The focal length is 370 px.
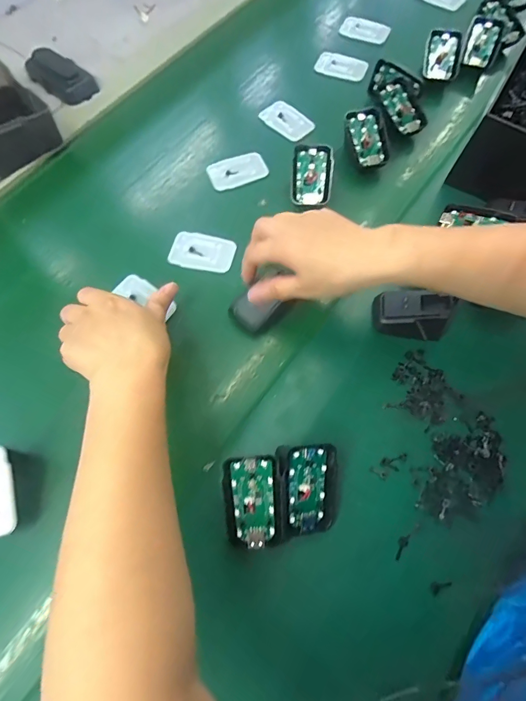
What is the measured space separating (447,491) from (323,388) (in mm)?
133

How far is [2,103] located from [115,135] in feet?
0.48

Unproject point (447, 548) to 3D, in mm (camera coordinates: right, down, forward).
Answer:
(147, 158, 299)

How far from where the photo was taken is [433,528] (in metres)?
0.30

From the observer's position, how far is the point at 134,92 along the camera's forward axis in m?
0.49

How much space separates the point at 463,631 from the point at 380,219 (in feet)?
1.47

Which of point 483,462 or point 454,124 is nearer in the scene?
point 483,462

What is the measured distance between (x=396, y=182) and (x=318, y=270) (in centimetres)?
27.0

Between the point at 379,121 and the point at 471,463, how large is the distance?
387 mm

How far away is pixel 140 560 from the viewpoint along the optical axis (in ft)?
0.66

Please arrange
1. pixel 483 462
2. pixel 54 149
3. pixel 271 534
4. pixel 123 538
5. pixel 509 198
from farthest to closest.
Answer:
pixel 54 149 > pixel 509 198 > pixel 483 462 > pixel 271 534 > pixel 123 538

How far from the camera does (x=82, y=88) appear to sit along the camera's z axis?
49.2cm

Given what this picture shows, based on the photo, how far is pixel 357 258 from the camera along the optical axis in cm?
27.9

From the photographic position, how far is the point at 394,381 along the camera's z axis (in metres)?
0.35

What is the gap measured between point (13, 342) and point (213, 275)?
0.26 metres

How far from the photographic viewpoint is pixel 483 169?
39.7cm

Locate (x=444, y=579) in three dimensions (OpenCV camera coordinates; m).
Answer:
(0.142, 0.178, 0.292)

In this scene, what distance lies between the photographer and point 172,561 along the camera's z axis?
21.3cm

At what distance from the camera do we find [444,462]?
323mm

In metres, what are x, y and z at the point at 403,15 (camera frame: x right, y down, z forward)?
(0.234, -0.558, 0.625)

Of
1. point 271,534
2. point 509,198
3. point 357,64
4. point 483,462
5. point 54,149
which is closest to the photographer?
point 271,534

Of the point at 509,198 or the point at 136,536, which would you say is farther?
the point at 509,198

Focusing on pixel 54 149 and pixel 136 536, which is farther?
pixel 54 149
